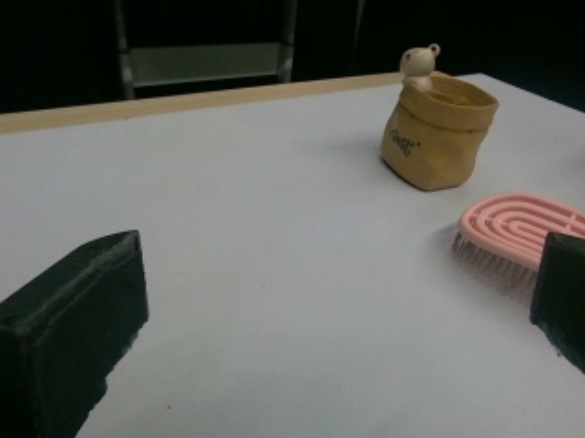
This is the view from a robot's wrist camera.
Q1. Which sits closer to the camera, the spot at x=33, y=165 or the spot at x=216, y=59, in this frame?
A1. The spot at x=33, y=165

Q2. Say which is more distant from the camera: the spot at x=549, y=57 or the spot at x=463, y=258.
A2. The spot at x=549, y=57

Q3. Tell me how far into the scene the spot at x=538, y=395 sits, measured from the camera. Use m.
A3. Approximately 0.193 m

Q4. Depth to the spot at x=434, y=347, please. Use m.
A4. Approximately 0.211 m

